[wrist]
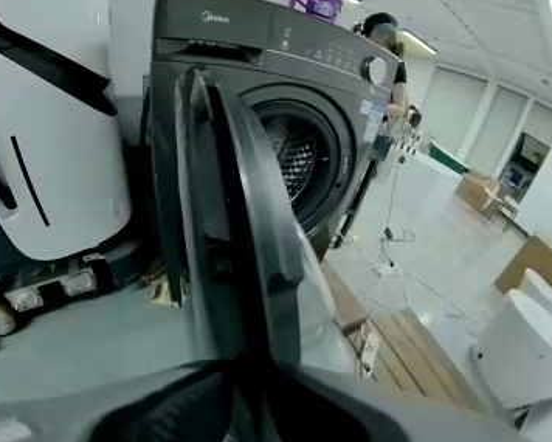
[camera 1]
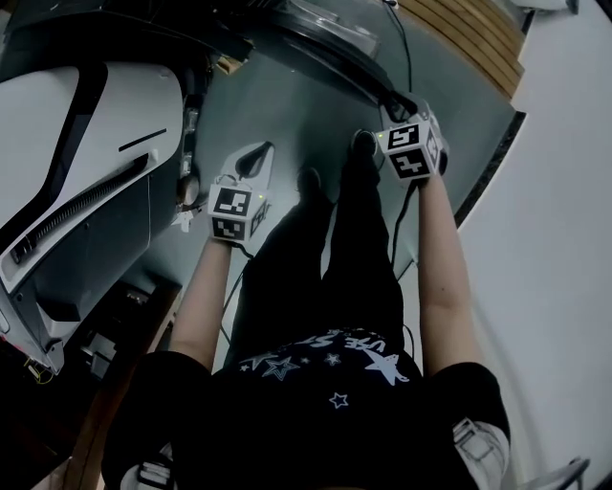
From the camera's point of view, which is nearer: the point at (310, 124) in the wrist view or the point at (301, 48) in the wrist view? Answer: the point at (301, 48) in the wrist view
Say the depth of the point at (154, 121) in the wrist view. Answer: roughly 39.9 centimeters
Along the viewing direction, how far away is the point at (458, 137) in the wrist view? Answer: roughly 446.1 centimeters
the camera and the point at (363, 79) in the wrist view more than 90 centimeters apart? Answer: no
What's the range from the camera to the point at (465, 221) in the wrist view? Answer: roughly 297.9 centimeters
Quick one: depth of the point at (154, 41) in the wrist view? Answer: roughly 32.6 centimeters
